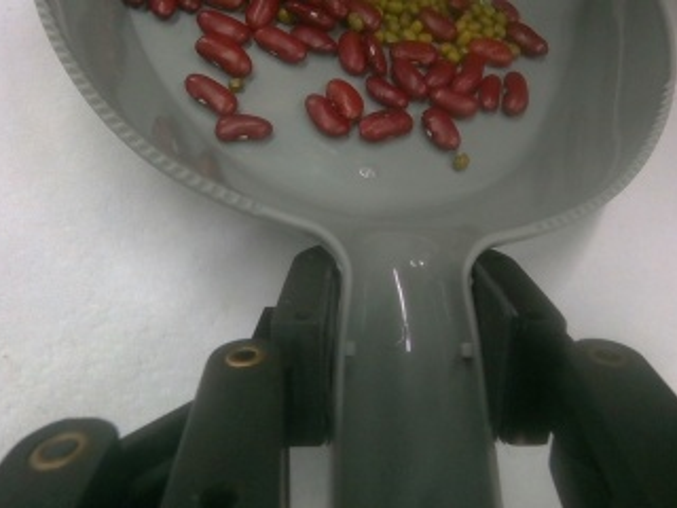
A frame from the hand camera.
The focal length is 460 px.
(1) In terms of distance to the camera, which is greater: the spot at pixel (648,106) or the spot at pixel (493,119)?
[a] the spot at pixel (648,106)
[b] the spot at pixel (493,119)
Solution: [b] the spot at pixel (493,119)
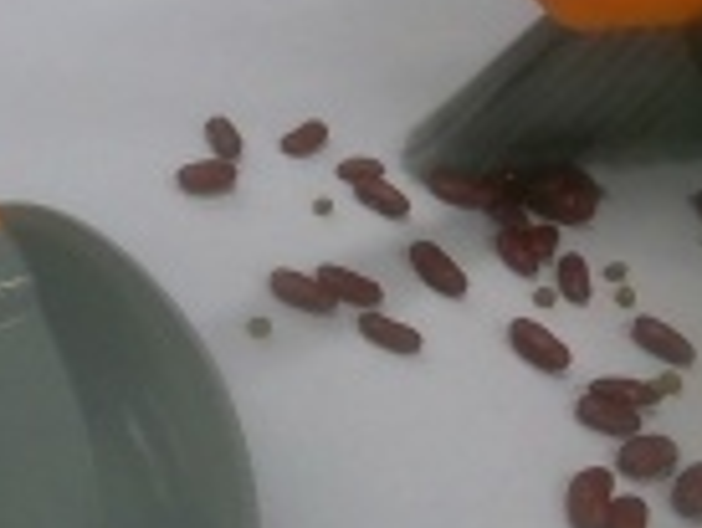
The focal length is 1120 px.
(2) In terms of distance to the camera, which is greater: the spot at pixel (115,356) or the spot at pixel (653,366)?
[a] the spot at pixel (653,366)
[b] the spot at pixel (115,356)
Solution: [a] the spot at pixel (653,366)
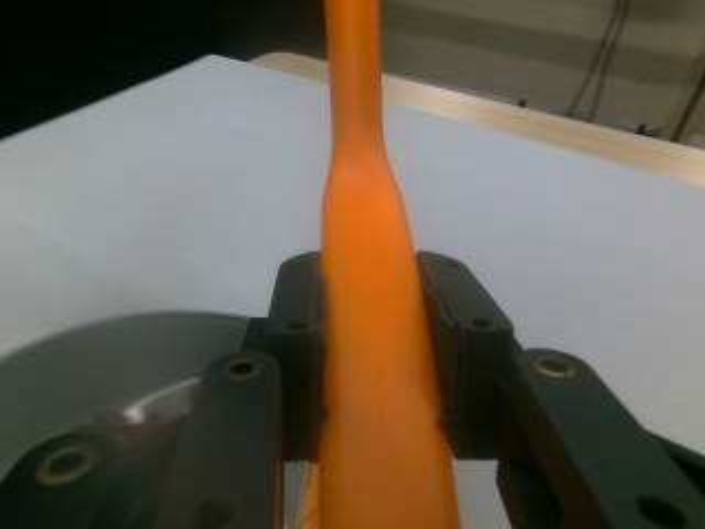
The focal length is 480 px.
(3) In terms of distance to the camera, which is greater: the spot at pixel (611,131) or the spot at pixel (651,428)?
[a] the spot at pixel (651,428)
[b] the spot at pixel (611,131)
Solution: [b] the spot at pixel (611,131)
